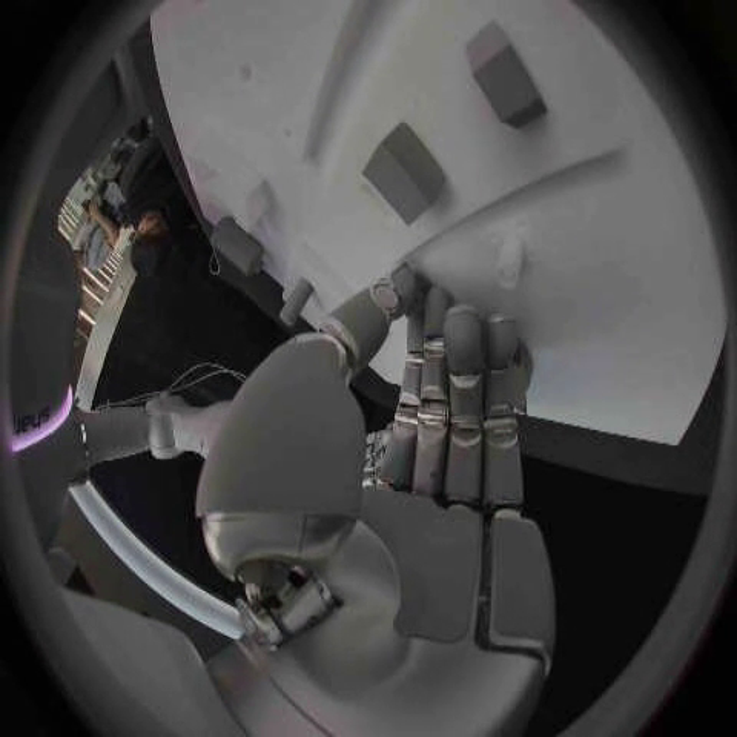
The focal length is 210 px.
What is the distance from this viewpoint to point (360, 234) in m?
0.109

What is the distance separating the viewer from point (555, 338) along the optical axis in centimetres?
8.4

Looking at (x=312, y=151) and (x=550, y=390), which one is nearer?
(x=312, y=151)

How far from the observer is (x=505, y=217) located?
0.060 meters

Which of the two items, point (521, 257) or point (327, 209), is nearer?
point (521, 257)

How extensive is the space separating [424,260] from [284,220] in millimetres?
114

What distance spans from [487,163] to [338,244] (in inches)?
4.16

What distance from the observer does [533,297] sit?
0.077 metres

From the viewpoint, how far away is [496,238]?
0.227 feet

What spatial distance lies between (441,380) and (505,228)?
0.210 feet

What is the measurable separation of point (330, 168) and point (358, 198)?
2.1 cm

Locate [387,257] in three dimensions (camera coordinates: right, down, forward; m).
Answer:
(0.010, -0.051, 0.112)

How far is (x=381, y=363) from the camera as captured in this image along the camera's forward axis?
0.953 ft

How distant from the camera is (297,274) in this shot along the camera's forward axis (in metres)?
0.178

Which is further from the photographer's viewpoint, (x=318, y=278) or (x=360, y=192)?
(x=318, y=278)

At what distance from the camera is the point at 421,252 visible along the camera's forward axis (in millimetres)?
101

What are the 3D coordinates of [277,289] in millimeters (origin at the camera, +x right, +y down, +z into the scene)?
(-153, -104, 310)
